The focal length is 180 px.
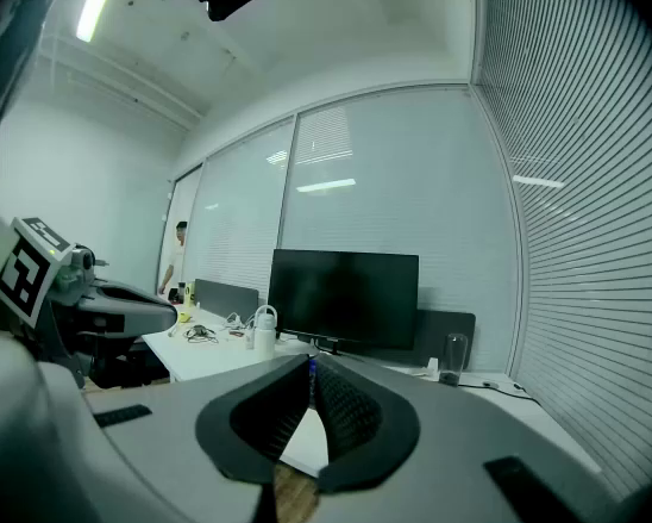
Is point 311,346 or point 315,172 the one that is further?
point 315,172

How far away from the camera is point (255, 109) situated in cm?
150.7

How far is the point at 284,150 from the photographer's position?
4.005 ft

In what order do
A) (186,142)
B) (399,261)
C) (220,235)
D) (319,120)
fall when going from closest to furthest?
(399,261)
(319,120)
(220,235)
(186,142)

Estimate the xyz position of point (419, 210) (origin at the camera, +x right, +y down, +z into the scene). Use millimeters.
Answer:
(447, -246, 801)

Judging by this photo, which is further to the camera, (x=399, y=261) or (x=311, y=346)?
(x=311, y=346)

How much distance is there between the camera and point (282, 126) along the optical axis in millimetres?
1295

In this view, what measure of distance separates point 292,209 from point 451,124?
42.80 inches

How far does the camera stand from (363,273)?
0.697 m

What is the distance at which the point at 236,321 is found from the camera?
3.381ft

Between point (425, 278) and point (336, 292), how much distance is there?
1.341 ft

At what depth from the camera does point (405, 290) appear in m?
0.653

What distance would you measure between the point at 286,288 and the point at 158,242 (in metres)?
2.629

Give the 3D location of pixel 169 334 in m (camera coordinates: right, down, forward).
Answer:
(-0.740, 0.342, 0.641)

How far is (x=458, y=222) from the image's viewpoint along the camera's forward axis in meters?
0.719

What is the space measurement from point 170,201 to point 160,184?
378 millimetres

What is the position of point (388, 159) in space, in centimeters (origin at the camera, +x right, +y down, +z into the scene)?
(34.7, -56.4, 90.0)

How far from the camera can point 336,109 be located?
111.0 cm

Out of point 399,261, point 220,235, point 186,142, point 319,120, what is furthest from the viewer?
point 186,142

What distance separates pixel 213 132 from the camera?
72.12 inches

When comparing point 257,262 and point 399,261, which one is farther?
point 257,262

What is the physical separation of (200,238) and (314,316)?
1481mm

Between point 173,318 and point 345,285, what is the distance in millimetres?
606
